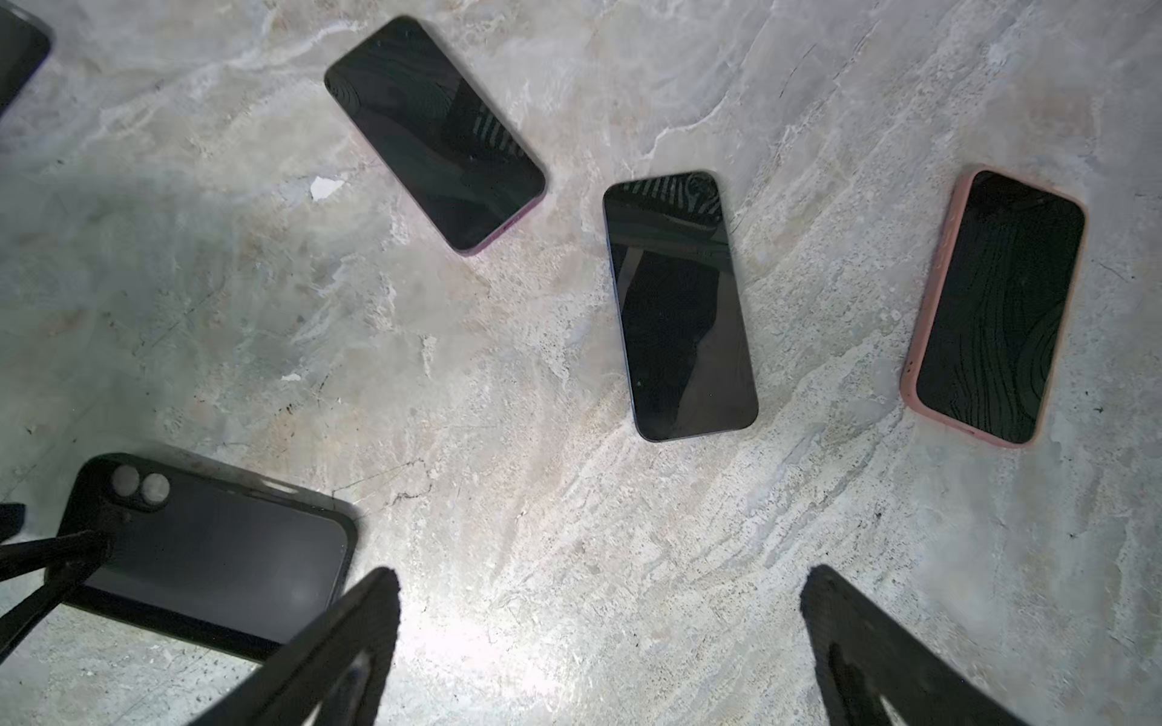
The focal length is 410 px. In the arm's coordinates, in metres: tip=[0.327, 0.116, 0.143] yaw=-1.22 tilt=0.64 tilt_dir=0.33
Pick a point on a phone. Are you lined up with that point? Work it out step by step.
Phone: at (466, 170)
Where the gripper would land if lowered straight down: (589, 497)
Error right in the image: about -0.074 m
Error up in the image: about 0.182 m
Image right, in the arm's axes = (cos(yaw), sin(yaw)) = (cos(-1.22), sin(-1.22)) = (0.344, -0.939)
Image up, in the arm's axes = (-sin(yaw), cos(yaw)) = (0.939, 0.344)
Move = error right * image right + error up * image up = -0.074 * (0.344, -0.939) + 0.182 * (0.939, 0.344) = (0.145, 0.132) m
Target = tip + move = (0.327, 0.116) + (0.145, 0.132) = (0.472, 0.248) m
Length of the move = sqrt(0.145^2 + 0.132^2) = 0.196 m
Lined up (within 0.02 m)? 0.196 >= 0.02, so no
